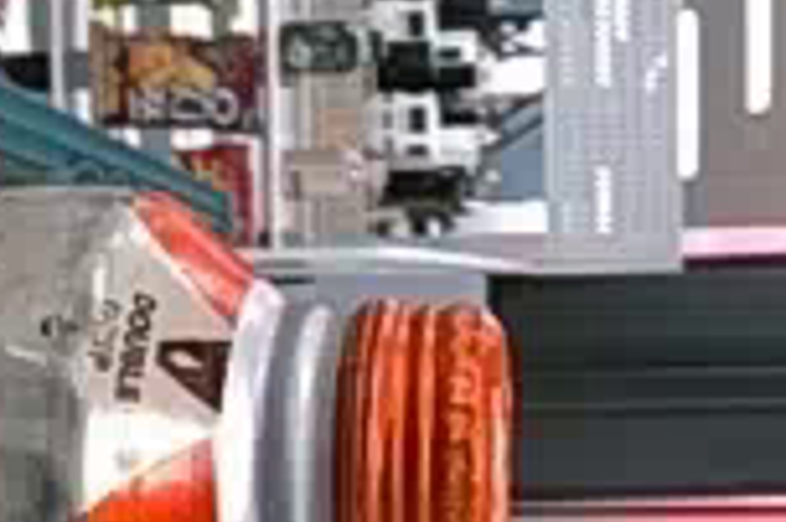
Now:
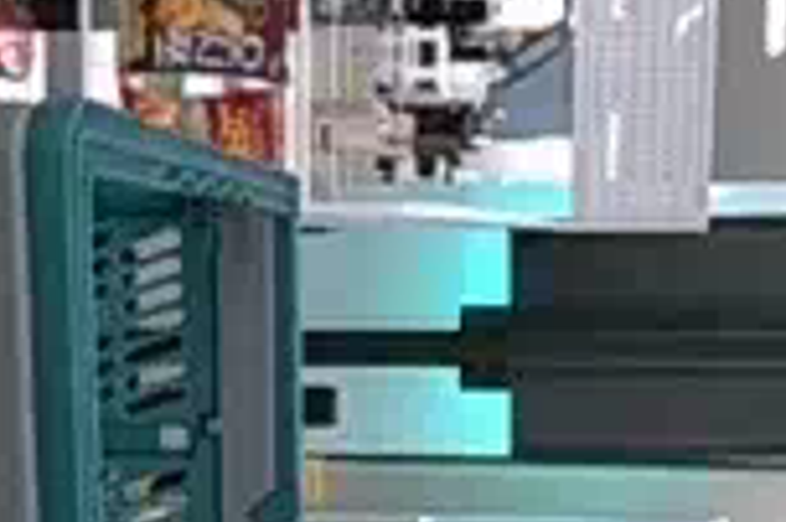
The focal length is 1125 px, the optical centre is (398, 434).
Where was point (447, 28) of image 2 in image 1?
[436, 94]
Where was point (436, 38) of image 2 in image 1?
[426, 105]
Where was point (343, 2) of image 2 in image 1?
[312, 53]
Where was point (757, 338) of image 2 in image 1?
[734, 374]
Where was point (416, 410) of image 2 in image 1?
hidden
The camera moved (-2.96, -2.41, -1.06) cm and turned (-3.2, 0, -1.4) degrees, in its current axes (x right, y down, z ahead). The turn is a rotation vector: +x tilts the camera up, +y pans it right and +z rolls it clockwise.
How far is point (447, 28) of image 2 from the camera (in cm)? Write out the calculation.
Same point in image 1: (436, 94)
Lens distortion: small
With the camera's turn undone = (436, 94) rotated by (3.2, 0, 1.4) degrees = (446, 25)
Parallax in y = 25 - 28 = -3 px, too small to triangulate
Estimated depth ≈ 646.7 cm
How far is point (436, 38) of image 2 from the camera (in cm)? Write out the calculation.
Same point in image 1: (426, 105)
Lens distortion: small
With the camera's turn undone = (426, 105) rotated by (3.2, 0, 1.4) degrees = (435, 36)
Parallax in y = 36 - 38 = -2 px, too small to triangulate
Estimated depth ≈ 647.3 cm
